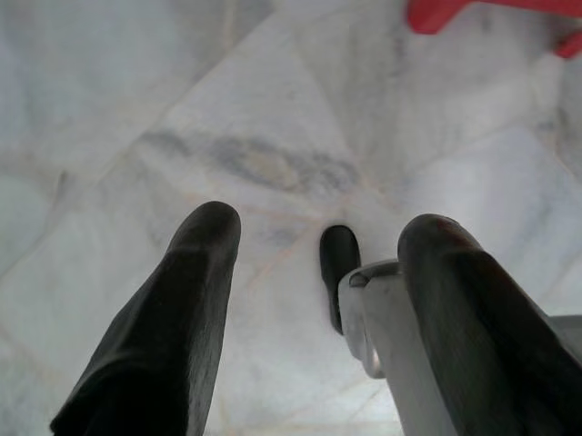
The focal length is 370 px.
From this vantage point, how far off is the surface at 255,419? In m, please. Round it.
0.67 m
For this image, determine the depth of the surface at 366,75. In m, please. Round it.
0.66 m
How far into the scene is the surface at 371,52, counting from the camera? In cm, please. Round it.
66 cm
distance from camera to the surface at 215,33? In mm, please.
653 mm
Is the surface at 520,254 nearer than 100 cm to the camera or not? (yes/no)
yes
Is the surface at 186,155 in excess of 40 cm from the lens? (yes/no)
yes
